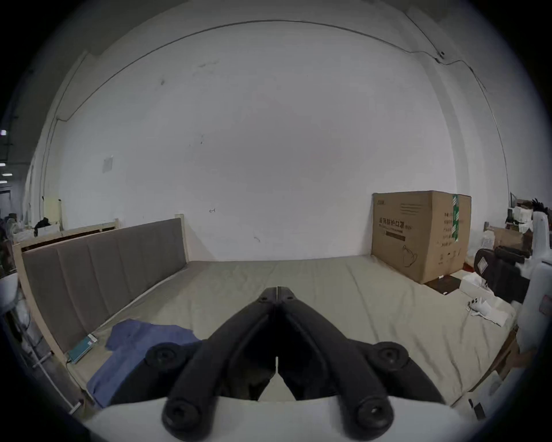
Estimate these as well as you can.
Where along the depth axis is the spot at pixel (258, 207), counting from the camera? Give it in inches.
About 45.7 in.

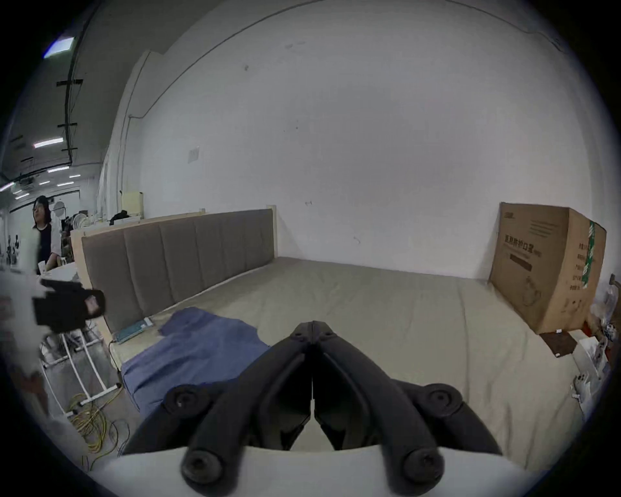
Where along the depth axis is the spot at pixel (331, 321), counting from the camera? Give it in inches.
About 22.9 in.

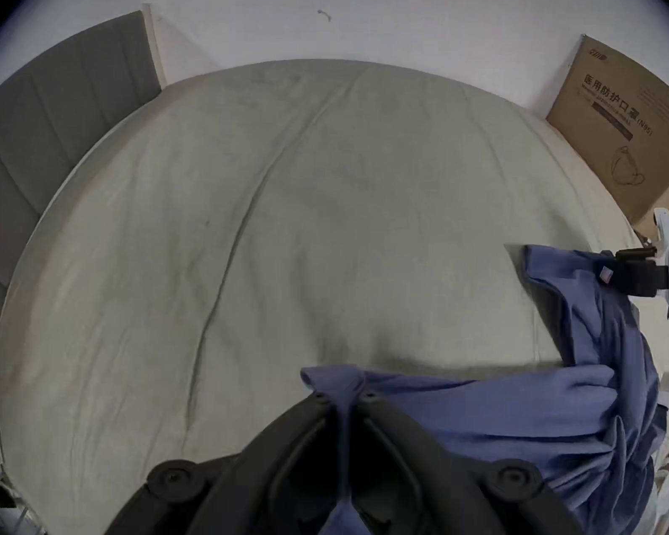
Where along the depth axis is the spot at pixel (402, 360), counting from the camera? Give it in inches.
About 5.5 in.

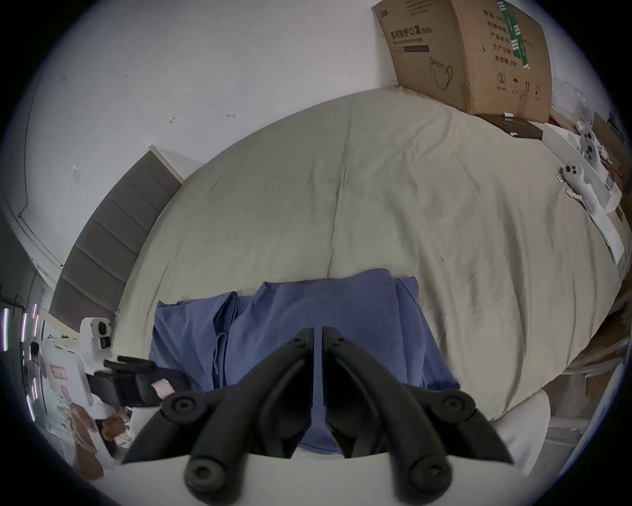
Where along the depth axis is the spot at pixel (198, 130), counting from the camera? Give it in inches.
About 32.3 in.

